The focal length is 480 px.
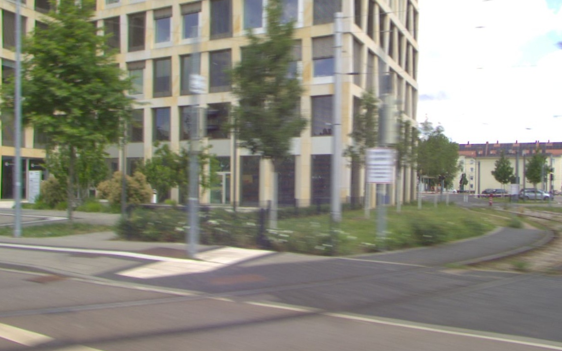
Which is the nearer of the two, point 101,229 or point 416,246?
point 416,246

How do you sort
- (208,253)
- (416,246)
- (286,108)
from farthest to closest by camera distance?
1. (286,108)
2. (416,246)
3. (208,253)

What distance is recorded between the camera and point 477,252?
10.6 meters

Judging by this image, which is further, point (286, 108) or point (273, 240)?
point (286, 108)

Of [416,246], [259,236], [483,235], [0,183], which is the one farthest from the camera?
[0,183]

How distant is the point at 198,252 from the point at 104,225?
26.5ft

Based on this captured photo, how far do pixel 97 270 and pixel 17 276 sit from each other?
111 centimetres

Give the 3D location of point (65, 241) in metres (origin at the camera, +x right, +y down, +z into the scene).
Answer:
(-4.84, 1.43, 10.91)

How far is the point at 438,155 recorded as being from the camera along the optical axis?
98.3 feet

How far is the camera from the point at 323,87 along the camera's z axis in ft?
101

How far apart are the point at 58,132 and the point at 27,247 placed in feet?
20.6

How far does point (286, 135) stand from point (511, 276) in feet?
21.2

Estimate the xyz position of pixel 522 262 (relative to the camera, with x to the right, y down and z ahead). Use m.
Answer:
(4.71, 1.63, 9.04)

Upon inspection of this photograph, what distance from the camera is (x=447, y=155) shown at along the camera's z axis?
34678mm

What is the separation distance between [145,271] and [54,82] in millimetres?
9494

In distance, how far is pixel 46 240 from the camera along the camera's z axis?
11029 millimetres

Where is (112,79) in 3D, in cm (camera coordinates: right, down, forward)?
(-569, -311, 1641)

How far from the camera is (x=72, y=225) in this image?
1554cm

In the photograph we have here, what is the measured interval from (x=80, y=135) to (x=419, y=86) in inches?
1526

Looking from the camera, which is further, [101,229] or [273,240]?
[101,229]

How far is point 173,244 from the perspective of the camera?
1037 centimetres

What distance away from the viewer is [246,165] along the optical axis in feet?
111

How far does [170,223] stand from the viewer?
39.1ft
